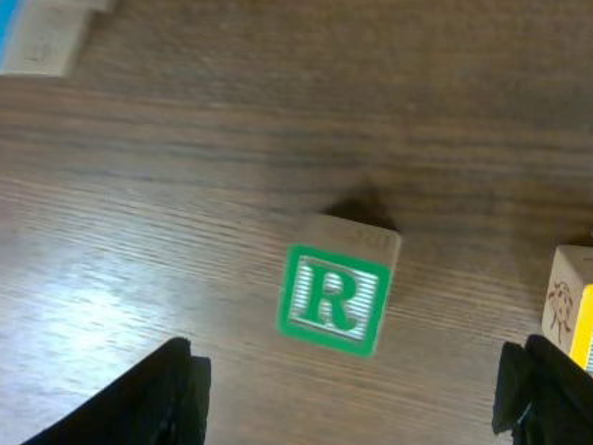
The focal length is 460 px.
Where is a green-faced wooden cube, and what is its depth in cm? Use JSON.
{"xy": [342, 256], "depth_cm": 12.9}
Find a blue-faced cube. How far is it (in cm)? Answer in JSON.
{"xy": [10, 29], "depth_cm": 13.5}
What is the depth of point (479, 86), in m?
0.138
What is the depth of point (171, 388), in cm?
7.8
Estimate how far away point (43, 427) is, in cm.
21.6
